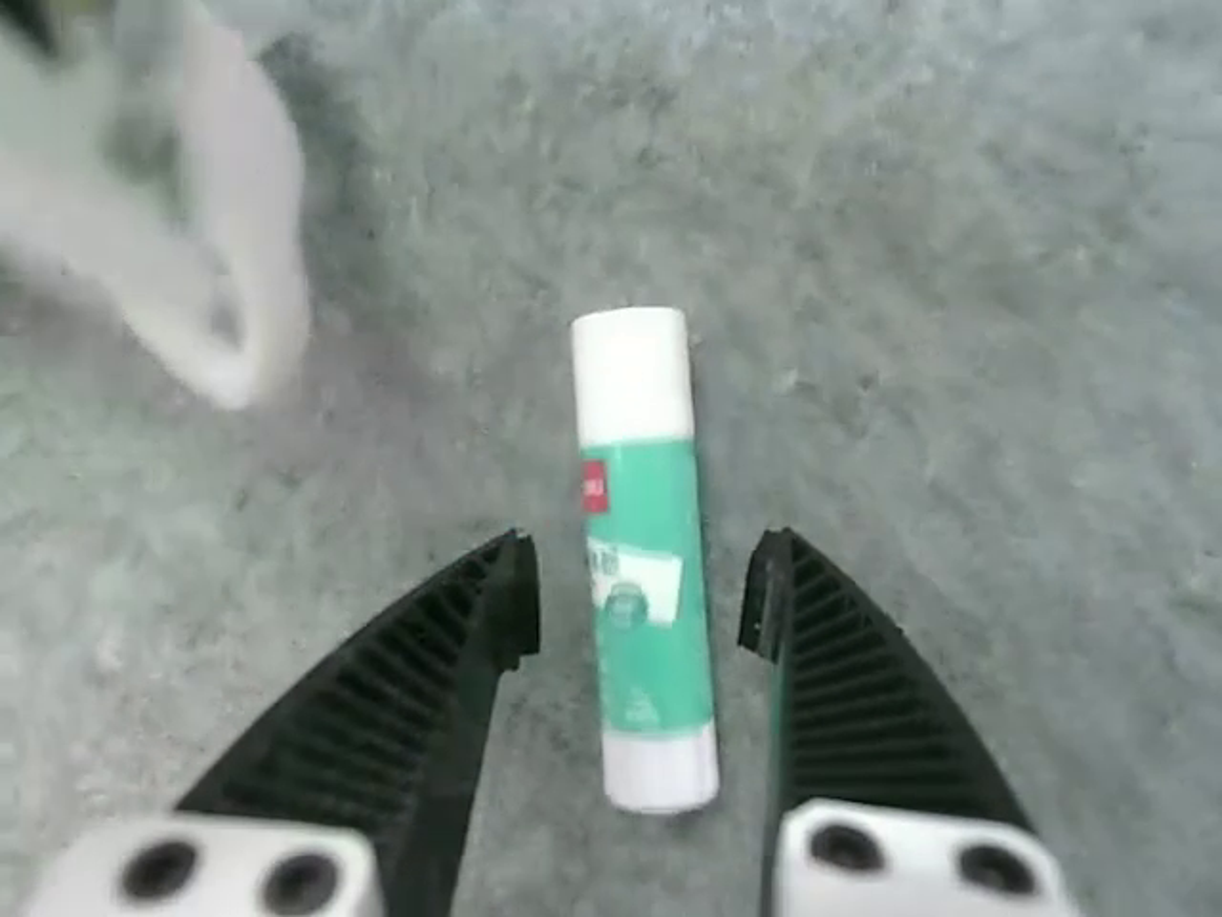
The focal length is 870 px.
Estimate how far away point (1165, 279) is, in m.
0.142
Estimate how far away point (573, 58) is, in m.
0.163
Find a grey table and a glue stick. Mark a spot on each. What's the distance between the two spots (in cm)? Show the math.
Grey table: at (993, 230), depth ≈ 14.8 cm
Glue stick: at (638, 442), depth ≈ 14.5 cm
Gap across the image ≈ 7.0 cm
Depth gap = 14.8 - 14.5 = 0.3 cm
Distance = √(gap across the image² + depth gap²) = √(7.0² + 0.3²) = 7.0 cm
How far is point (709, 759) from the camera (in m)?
0.150
